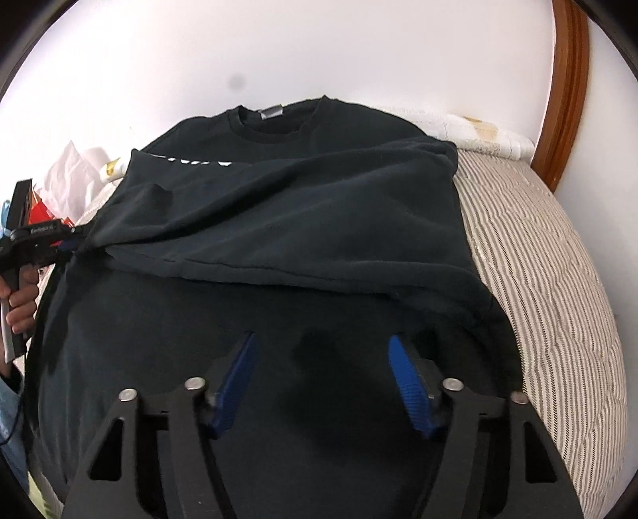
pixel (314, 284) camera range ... 16.7 centimetres
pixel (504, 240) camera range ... 19.9 centimetres
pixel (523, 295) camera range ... 16.2 centimetres
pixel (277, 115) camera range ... 31.4 centimetres
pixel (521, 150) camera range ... 27.5 centimetres
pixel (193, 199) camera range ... 25.9 centimetres
